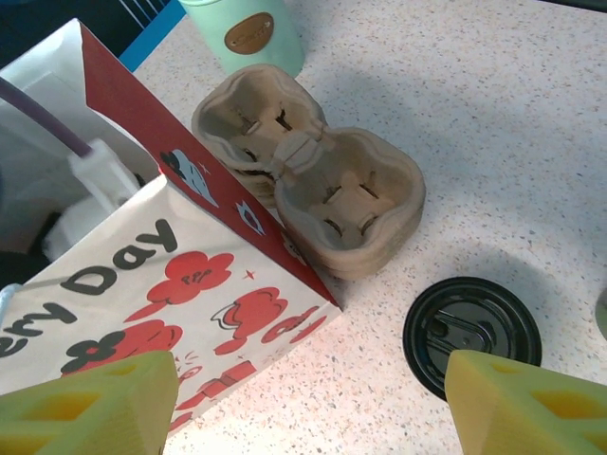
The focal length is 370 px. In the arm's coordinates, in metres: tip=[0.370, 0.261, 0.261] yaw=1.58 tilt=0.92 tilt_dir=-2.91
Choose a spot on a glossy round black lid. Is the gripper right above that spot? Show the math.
Glossy round black lid: pixel (465, 312)
Spot straight below the gripper: (393, 391)
Error right in the image ≈ 0.062 m
Error up in the image ≈ 0.052 m
Image right, in the arm's axes = (cos(yaw), sin(yaw)) = (cos(1.58), sin(1.58)) = (-0.009, 1.000)
Image up, in the arm's axes = (-sin(yaw), cos(yaw)) = (-1.000, -0.009)
Move = error right · image right + error up · image up = 0.062 · (-0.009, 1.000) + 0.052 · (-1.000, -0.009) = (-0.053, 0.062) m
Target = tip + move = (0.370, 0.261) + (-0.053, 0.062) = (0.317, 0.323) m
Length of the move = √((-0.053)² + 0.062²) = 0.082 m
Lined up (within 0.02 m)? 0.082 ≥ 0.02, so no
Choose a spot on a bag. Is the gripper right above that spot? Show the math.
Bag: pixel (191, 272)
Spot straight below the gripper: (393, 391)
Error right in the image ≈ -0.063 m
Error up in the image ≈ 0.044 m
Image right, in the arm's axes = (cos(yaw), sin(yaw)) = (cos(1.58), sin(1.58)) = (-0.009, 1.000)
Image up, in the arm's axes = (-sin(yaw), cos(yaw)) = (-1.000, -0.009)
Move = error right · image right + error up · image up = -0.063 · (-0.009, 1.000) + 0.044 · (-1.000, -0.009) = (-0.043, -0.063) m
Target = tip + move = (0.370, 0.261) + (-0.043, -0.063) = (0.327, 0.198) m
Length of the move = √((-0.043)² + (-0.063)²) = 0.076 m
Lined up (within 0.02 m)? 0.076 ≥ 0.02, so no
